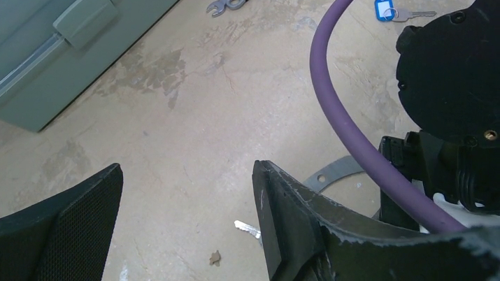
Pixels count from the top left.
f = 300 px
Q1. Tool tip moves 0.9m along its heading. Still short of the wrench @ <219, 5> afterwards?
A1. no

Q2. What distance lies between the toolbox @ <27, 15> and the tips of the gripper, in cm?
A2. The gap is 39.7cm.

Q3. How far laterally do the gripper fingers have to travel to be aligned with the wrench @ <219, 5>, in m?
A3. Roughly 0.028m to the right.

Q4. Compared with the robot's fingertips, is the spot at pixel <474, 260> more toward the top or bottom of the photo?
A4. The spot at pixel <474, 260> is nearer the bottom of the photo than the robot's fingertips.

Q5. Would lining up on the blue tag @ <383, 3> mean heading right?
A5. yes

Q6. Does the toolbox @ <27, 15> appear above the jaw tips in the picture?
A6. Yes.

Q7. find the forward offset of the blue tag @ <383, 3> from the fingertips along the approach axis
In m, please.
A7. Looks like 0.328m.

